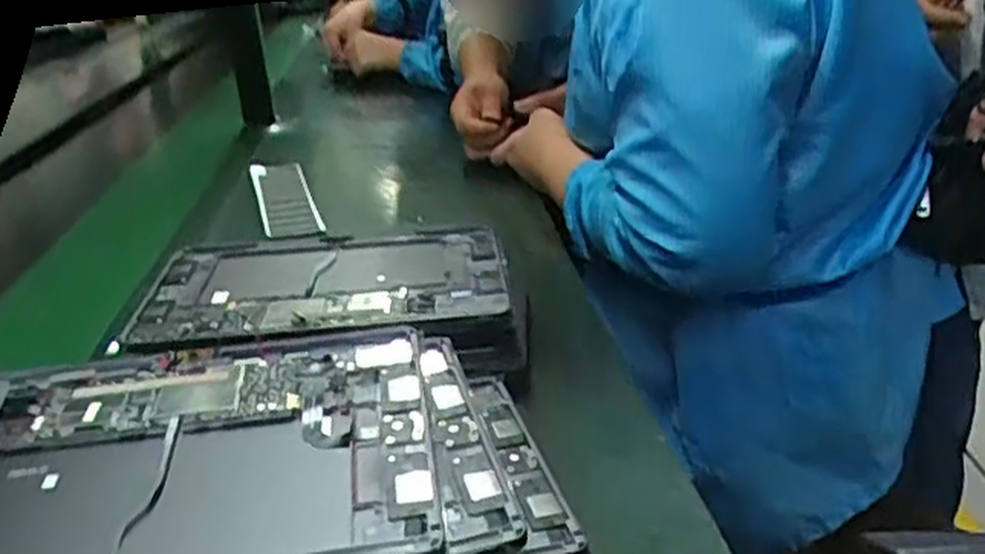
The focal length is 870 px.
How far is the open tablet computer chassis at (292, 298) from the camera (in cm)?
63.9
